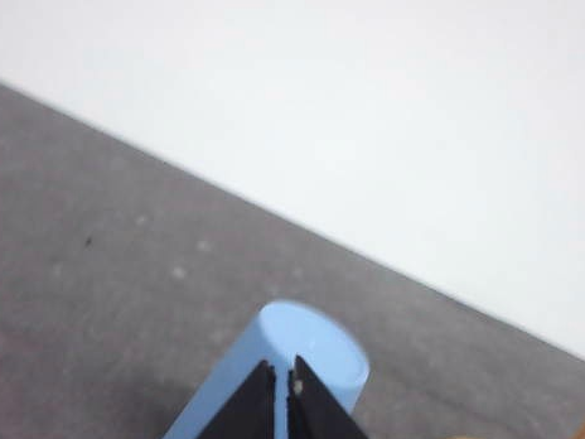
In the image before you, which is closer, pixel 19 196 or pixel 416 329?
pixel 19 196

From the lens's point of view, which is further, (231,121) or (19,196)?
(231,121)

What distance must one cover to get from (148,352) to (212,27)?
0.43 meters

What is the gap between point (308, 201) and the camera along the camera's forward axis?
29.95 inches

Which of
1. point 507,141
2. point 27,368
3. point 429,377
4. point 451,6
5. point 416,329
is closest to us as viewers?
point 27,368

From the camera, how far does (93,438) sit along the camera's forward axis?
292 millimetres

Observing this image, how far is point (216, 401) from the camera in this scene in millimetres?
251

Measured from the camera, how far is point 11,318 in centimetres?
34.0

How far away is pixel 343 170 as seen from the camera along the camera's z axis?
2.459ft

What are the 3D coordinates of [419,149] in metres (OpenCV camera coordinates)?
(0.163, -0.090, 0.746)

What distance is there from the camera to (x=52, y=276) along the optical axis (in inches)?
15.61

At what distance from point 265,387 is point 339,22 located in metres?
0.63

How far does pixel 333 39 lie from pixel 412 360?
1.244 ft

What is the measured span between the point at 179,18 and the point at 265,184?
0.22 meters

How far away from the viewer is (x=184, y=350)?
39.7 cm

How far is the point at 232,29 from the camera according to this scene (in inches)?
26.63

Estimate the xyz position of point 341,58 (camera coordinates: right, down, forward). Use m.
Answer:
(0.058, -0.193, 0.697)

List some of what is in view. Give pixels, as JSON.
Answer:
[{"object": "upturned matte blue ribbed cup", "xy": [278, 381]}]
